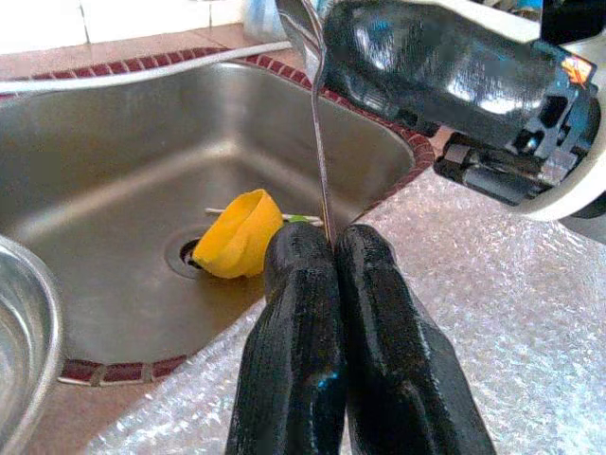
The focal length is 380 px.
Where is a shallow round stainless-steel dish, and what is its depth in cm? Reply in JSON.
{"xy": [30, 303], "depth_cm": 17.6}
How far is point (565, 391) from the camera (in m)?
0.197
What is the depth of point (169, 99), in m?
0.476
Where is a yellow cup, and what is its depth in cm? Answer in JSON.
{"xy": [230, 251], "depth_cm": 39.5}
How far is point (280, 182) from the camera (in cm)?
56.4
